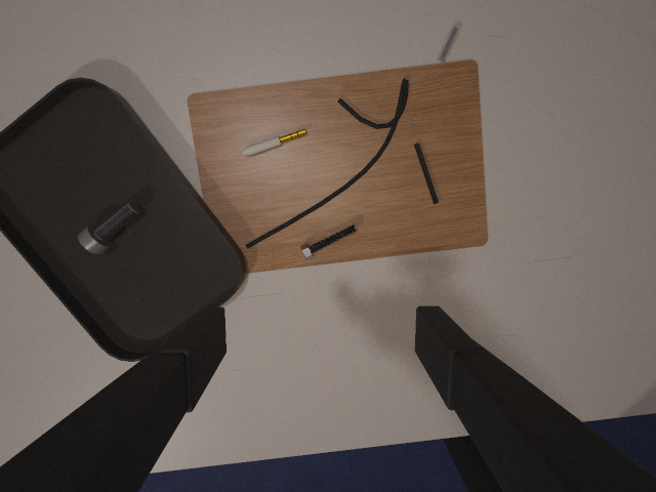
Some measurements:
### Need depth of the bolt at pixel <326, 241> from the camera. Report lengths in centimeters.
41.7

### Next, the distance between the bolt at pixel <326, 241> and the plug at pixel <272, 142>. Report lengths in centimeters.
12.1

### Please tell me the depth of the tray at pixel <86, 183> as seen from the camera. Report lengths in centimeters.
41.5

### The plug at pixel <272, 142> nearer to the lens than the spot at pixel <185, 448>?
Yes

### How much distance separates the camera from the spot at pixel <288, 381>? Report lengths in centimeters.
45.3

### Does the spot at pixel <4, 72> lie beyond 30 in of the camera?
No

